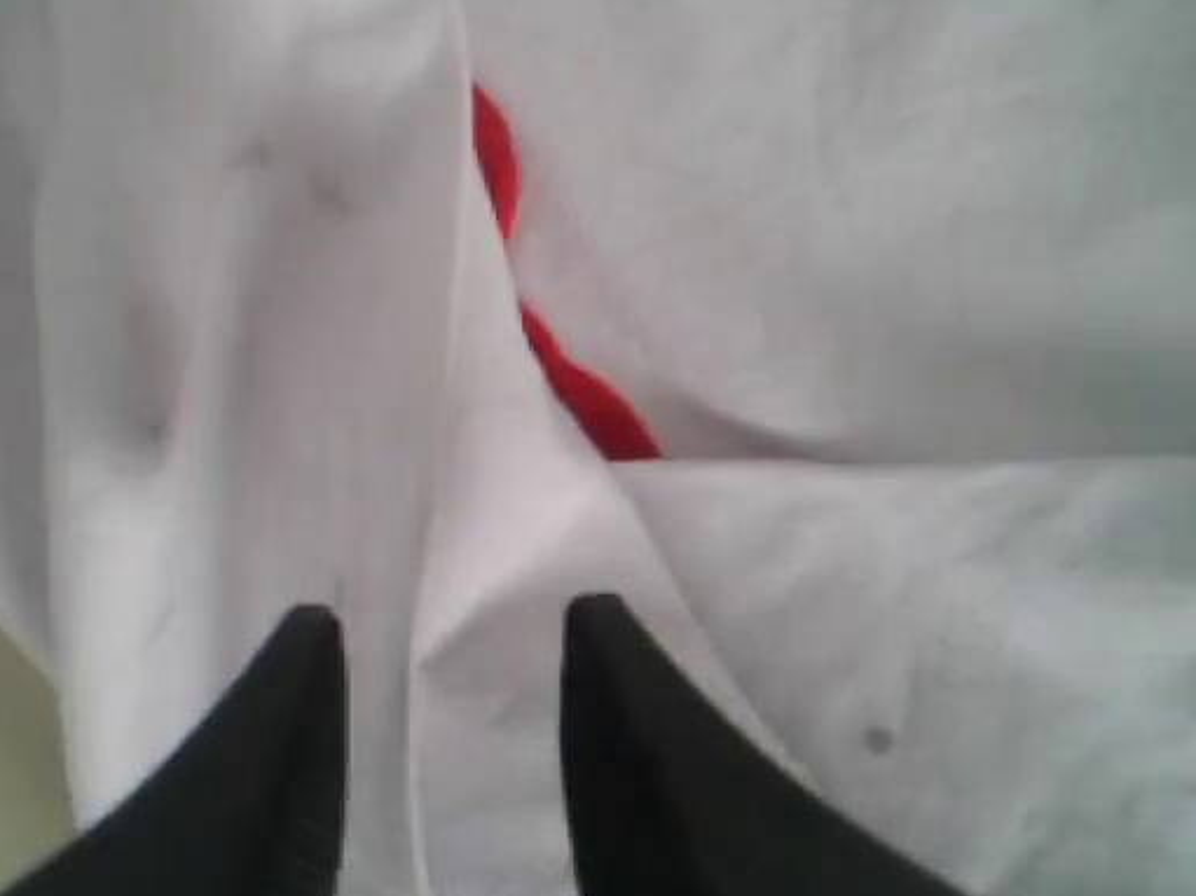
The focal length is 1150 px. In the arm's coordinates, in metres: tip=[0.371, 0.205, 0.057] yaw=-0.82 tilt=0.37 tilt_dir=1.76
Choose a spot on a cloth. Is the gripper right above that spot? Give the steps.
Cloth: pixel (97, 221)
Going straight down, the gripper lands at: (531, 560)
Gap right in the image ≈ -0.066 m
Gap up in the image ≈ 0.045 m
Image right, in the arm's axes = (cos(yaw), sin(yaw)) = (cos(-0.82), sin(-0.82)) = (0.682, -0.731)
Image up, in the arm's axes = (-sin(yaw), cos(yaw)) = (0.731, 0.682)
Move = gap right · image right + gap up · image up = -0.066 · (0.682, -0.731) + 0.045 · (0.731, 0.682) = (-0.012, 0.079) m
Target = tip + move = (0.371, 0.205) + (-0.012, 0.079) = (0.359, 0.284) m
Distance to move = √((-0.012)² + 0.079²) = 0.080 m
Lined up (within 0.02 m)? 0.080 ≥ 0.02, so no
